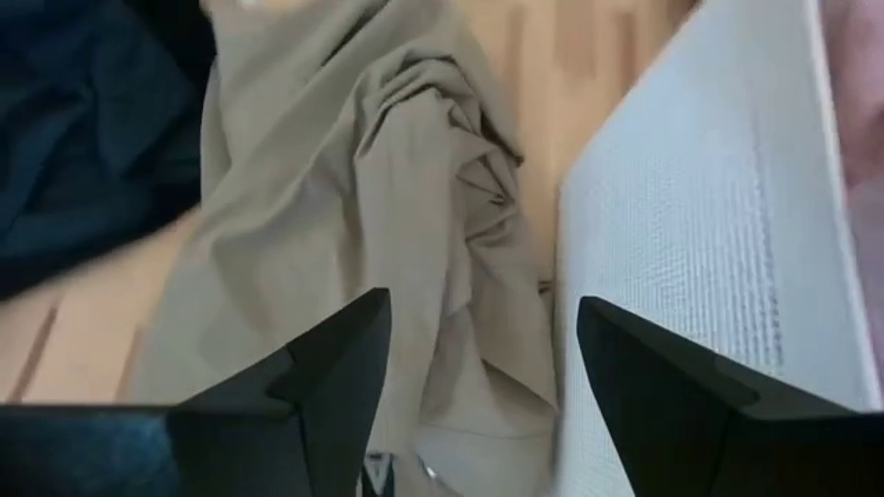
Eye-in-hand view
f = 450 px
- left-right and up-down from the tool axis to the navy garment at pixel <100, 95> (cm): left: 20.1 / up: 5.0
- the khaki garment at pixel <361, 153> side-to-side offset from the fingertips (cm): left: 5.6
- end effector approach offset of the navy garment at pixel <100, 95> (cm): 16.5
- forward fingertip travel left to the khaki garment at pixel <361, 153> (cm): 15.3
